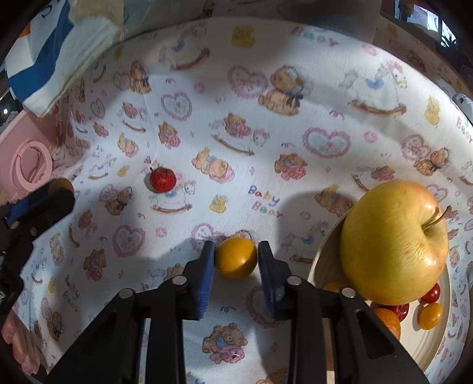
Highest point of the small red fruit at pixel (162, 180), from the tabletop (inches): 0.8
